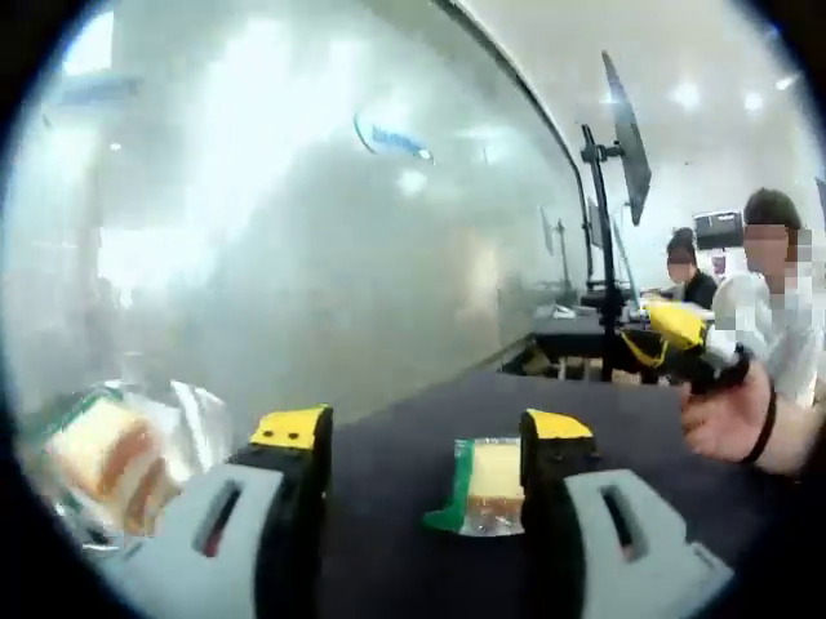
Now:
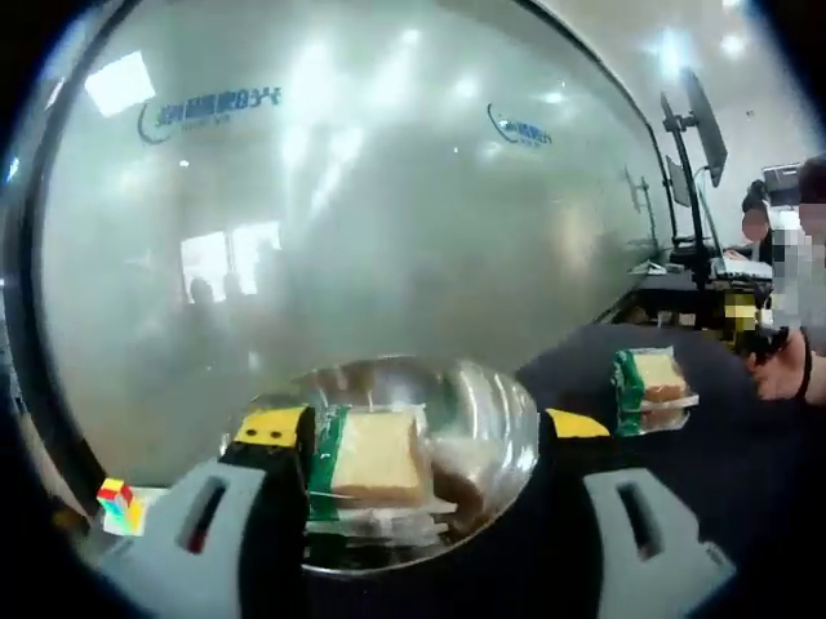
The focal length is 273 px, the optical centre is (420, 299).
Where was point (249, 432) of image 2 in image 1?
on the gripper
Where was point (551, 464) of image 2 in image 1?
on the gripper
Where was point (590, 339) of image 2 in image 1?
[457, 391]
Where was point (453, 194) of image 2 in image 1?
[276, 213]
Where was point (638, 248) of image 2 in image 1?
[546, 289]
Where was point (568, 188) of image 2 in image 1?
[449, 219]
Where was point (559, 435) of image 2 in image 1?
on the gripper
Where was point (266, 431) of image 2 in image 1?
on the gripper
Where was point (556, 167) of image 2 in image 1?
[437, 193]
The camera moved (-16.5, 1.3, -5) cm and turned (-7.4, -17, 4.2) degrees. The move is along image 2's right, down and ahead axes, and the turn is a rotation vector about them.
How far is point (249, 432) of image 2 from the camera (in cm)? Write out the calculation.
Same point in image 1: it moves with the camera, so can't triangulate
Depth ~ 8.6 cm
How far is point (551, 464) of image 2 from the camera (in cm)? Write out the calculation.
Same point in image 1: it moves with the camera, so can't triangulate
Depth ~ 6.6 cm
